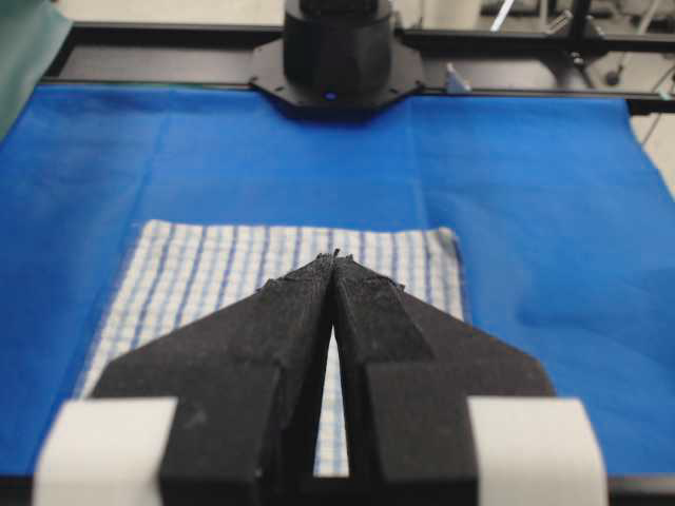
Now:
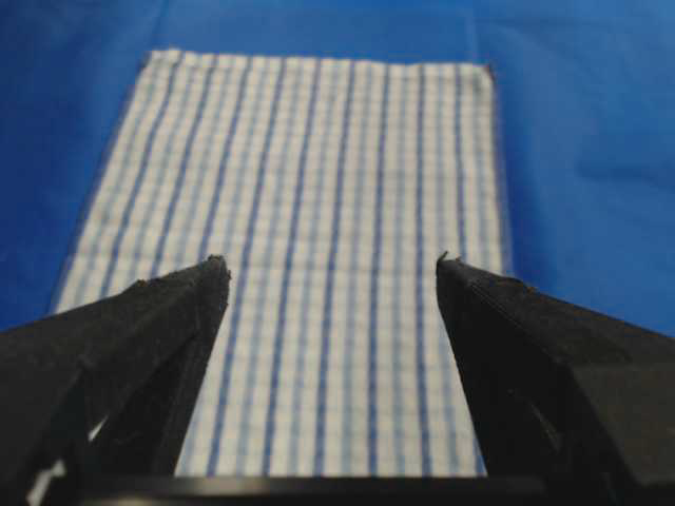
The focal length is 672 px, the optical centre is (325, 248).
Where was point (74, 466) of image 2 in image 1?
on the gripper
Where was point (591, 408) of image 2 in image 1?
on the gripper
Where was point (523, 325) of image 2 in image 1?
on the gripper
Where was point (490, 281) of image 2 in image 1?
on the gripper
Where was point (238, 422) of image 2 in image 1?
out of view
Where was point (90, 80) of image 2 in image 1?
[73, 249]
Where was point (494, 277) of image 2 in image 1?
on the gripper
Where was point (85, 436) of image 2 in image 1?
on the gripper
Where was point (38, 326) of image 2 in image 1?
on the gripper
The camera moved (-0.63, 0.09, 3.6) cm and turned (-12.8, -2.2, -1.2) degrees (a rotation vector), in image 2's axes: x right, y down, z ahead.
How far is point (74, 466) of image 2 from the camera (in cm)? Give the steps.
Match in image 1: it moves with the camera, so can't triangulate
Estimated depth ≈ 8.8 cm
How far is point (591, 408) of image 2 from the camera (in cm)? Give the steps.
Match in image 1: it moves with the camera, so can't triangulate
Estimated depth ≈ 8.8 cm
